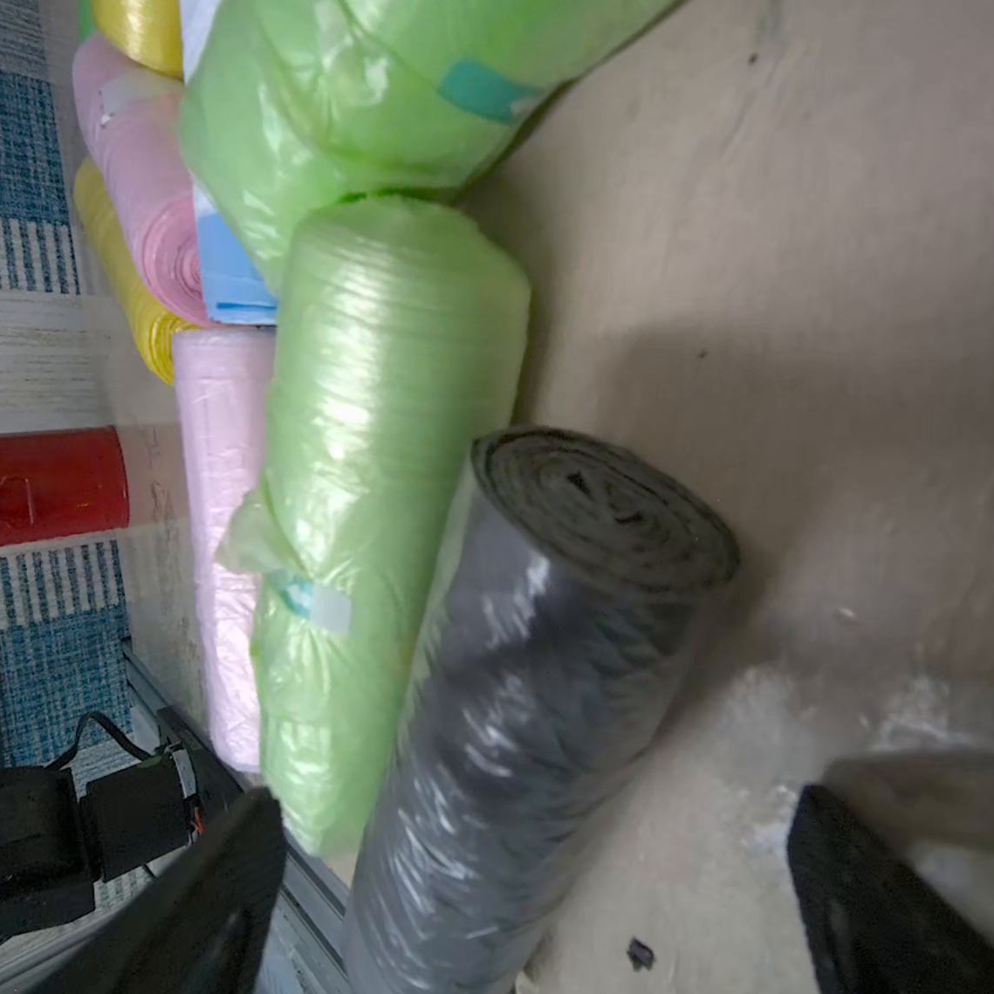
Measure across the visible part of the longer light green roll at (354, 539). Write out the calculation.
Physical span ≈ 15.1 cm
Edge pixels: (289, 828), (430, 203)
Span in pixels = sqrt((430 - 289)^2 + (828 - 203)^2) = 641 px
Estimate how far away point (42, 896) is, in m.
0.339
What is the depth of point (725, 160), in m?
0.099
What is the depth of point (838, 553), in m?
0.092
